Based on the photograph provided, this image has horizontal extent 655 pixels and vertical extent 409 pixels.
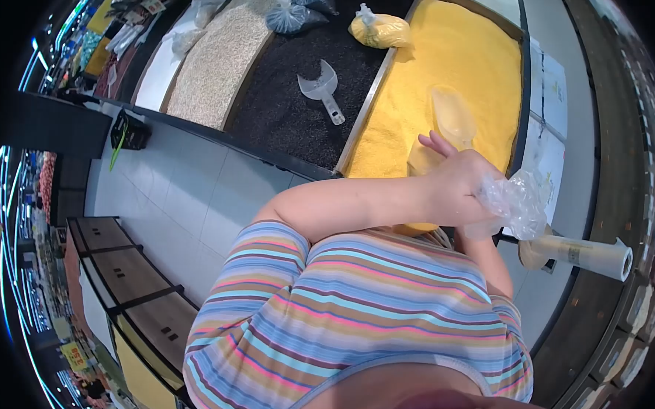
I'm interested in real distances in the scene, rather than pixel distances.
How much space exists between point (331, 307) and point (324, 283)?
0.026 metres

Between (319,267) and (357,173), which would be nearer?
(319,267)

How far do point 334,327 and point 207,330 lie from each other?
108mm

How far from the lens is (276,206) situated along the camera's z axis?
11.63 inches

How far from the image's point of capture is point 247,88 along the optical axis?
0.579 meters

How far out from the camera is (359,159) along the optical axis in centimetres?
52.4

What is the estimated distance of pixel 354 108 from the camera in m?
0.530

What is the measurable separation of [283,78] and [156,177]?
1.902 metres

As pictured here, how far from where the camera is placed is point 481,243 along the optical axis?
275 millimetres

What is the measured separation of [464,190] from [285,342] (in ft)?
0.636

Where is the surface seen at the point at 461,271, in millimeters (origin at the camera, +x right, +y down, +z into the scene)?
(162, 81, 231)

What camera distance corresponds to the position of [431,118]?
49.2 cm

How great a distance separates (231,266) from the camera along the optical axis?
0.727 ft

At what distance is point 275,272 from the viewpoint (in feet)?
0.722

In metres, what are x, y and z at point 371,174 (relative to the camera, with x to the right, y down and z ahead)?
(0.101, -0.071, 0.521)

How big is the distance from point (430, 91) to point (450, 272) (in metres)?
0.462

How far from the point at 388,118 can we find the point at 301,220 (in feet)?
1.189

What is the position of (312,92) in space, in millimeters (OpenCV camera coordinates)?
(-38, -275, 509)

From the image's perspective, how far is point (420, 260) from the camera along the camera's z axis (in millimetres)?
240
